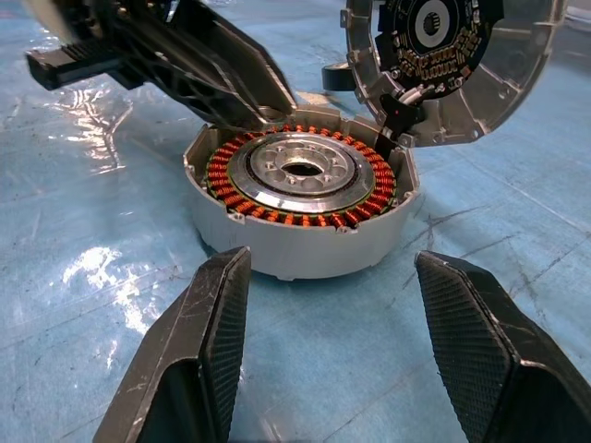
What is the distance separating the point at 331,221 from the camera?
132 millimetres

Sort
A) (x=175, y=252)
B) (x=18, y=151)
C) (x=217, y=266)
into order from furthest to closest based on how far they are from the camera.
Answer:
(x=18, y=151), (x=175, y=252), (x=217, y=266)

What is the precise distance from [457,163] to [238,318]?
0.597ft

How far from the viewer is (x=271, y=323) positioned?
0.422 ft

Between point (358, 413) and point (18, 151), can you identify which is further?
point (18, 151)

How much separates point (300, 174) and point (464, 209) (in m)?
0.09

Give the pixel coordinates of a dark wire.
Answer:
[400, 116]

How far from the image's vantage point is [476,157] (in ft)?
0.73

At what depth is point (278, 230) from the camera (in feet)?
0.38

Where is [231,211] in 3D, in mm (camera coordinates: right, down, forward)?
(-20, -4, 123)

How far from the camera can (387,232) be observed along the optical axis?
12.8 cm

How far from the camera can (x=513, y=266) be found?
15.4 centimetres

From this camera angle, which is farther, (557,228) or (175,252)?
(557,228)

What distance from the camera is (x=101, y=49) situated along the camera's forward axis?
152 mm

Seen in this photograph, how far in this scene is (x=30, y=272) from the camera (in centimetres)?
14.1

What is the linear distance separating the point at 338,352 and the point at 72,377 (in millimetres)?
84

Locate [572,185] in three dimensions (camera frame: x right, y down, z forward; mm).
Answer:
(160, -22, 206)
